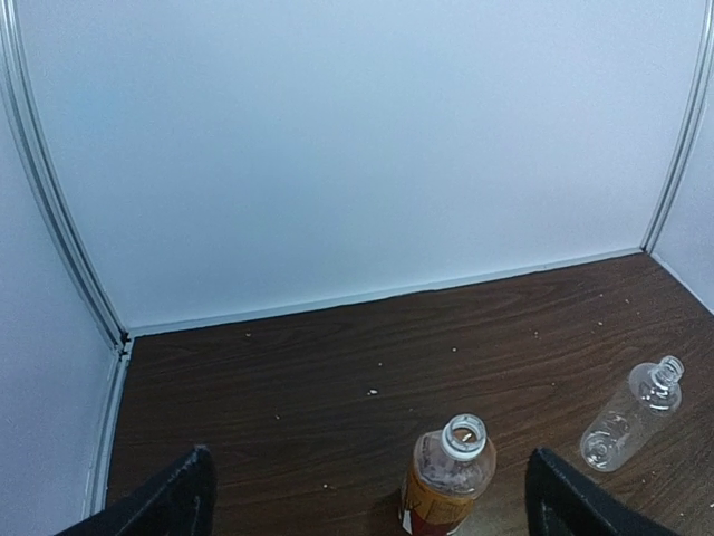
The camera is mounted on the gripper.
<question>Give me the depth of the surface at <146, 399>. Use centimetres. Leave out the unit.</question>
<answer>44.7</answer>
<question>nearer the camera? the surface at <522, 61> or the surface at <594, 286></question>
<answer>surface at <522, 61></answer>
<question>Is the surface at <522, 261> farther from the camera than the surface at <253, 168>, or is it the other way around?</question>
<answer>surface at <522, 261></answer>
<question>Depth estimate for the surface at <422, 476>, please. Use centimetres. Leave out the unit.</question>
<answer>25.0</answer>
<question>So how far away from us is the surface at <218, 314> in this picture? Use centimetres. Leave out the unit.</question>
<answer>58.7</answer>
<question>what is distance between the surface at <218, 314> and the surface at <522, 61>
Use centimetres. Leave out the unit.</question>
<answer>62.2</answer>
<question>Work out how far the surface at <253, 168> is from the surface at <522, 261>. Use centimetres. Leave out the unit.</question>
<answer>52.0</answer>
